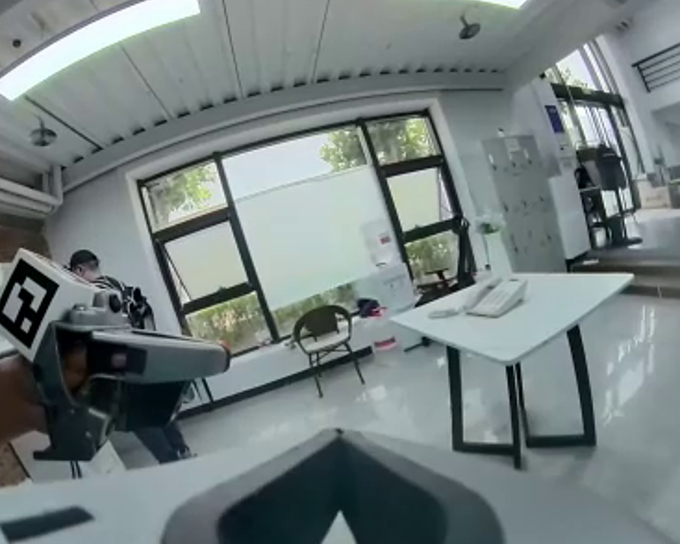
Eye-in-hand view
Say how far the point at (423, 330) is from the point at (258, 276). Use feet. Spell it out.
Eight feet
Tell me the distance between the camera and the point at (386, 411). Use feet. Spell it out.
Six feet
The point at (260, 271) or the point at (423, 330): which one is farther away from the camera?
The point at (260, 271)
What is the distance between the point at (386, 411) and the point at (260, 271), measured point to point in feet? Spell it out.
Six feet
